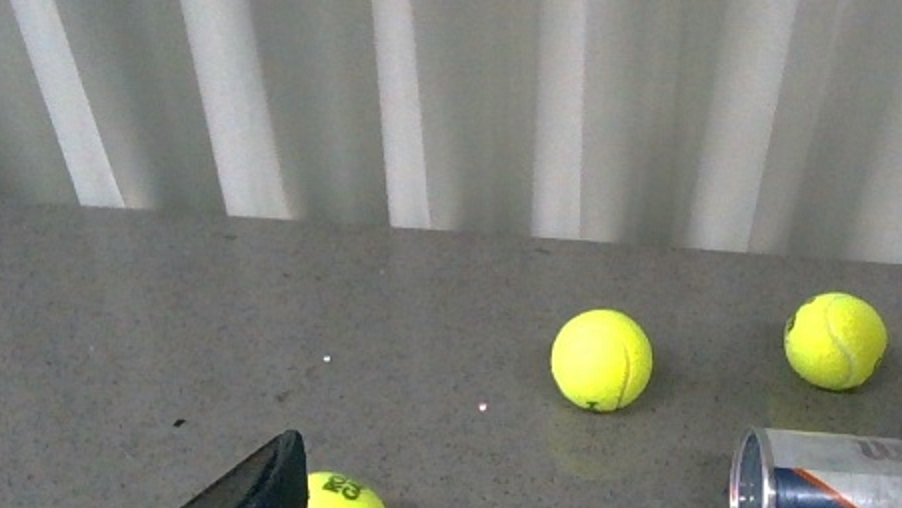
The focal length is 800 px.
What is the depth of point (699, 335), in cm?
62.6
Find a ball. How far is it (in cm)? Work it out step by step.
Position in the image: (601, 357)
Endpoints: (551, 361), (651, 361)
Size in pixels = 651 - 551 = 100 px
True size ≈ 6.5 cm
Distance = focal length · true size / size in pixels = 800 · 6.5 / 100 = 52.0 cm
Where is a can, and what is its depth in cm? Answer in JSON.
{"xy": [831, 507], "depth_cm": 39.0}
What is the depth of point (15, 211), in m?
0.734
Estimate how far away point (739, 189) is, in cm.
70.5
